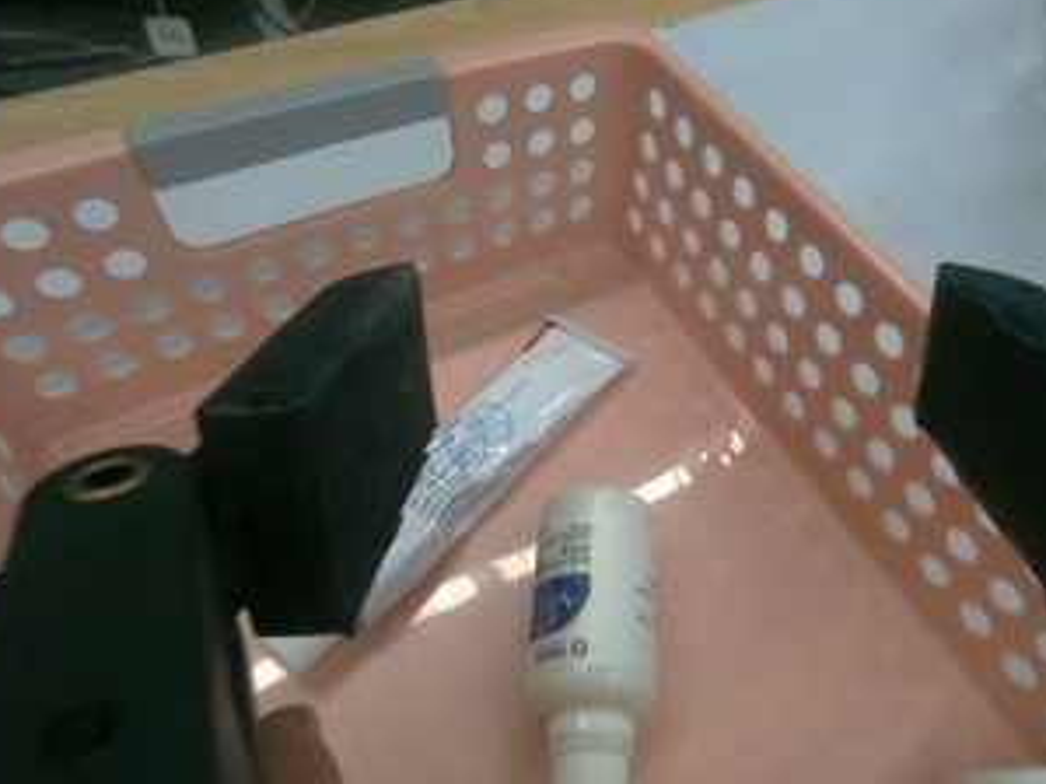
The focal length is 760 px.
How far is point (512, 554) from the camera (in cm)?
21.4
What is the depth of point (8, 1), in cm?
141.9
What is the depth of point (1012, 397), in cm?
8.9
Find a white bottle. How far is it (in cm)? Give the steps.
Position in the image: (589, 617)
Opposite edges: (533, 635), (655, 635)
Size in the image = 655 − 533 = 122 px
Actual size ≈ 2.9 cm
Distance = focal length × actual size / size in the image = 760 × 2.9 / 122 = 18.1 cm
